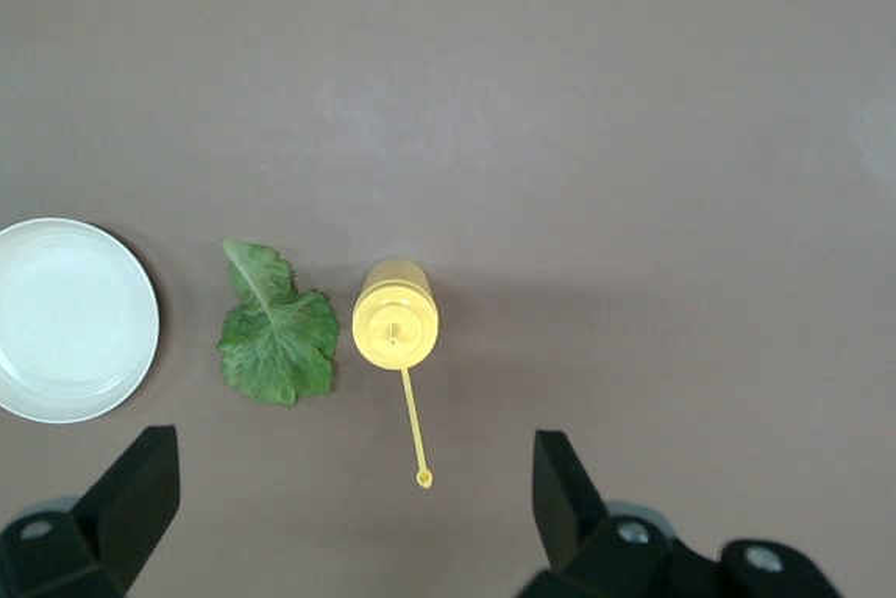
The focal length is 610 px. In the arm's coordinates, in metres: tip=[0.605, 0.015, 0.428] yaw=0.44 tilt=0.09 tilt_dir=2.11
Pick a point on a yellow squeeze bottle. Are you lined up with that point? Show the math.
Yellow squeeze bottle: pixel (395, 317)
Going straight down, the gripper lands at: (386, 303)
Offset right in the picture ~ 0.006 m
Offset up in the picture ~ -0.011 m
Picture right, in the arm's axes = (cos(yaw), sin(yaw)) = (cos(0.44), sin(0.44)) = (0.905, 0.426)
Picture up, in the arm's axes = (-sin(yaw), cos(yaw)) = (-0.426, 0.905)
Move = offset right * picture right + offset up * picture up = 0.006 * (0.905, 0.426) + (-0.011) * (-0.426, 0.905) = (0.010, -0.007) m
Goal = tip + move = (0.605, 0.015) + (0.010, -0.007) = (0.615, 0.008) m
Distance to move = sqrt(0.010**2 + (-0.007)**2) = 0.012 m
Lined up (within 0.02 m)? 0.012 < 0.02, so yes
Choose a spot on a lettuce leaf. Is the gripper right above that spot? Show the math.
Lettuce leaf: pixel (278, 341)
Going straight down, the gripper lands at: (386, 303)
Offset right in the picture ~ -0.108 m
Offset up in the picture ~ -0.060 m
Picture right, in the arm's axes = (cos(yaw), sin(yaw)) = (cos(0.44), sin(0.44)) = (0.905, 0.426)
Picture up, in the arm's axes = (-sin(yaw), cos(yaw)) = (-0.426, 0.905)
Move = offset right * picture right + offset up * picture up = -0.108 * (0.905, 0.426) + (-0.060) * (-0.426, 0.905) = (-0.072, -0.100) m
Goal = tip + move = (0.605, 0.015) + (-0.072, -0.100) = (0.533, -0.085) m
Distance to move = sqrt((-0.072)**2 + (-0.100)**2) = 0.123 m
Lined up (within 0.02 m)? 0.123 >= 0.02, so no
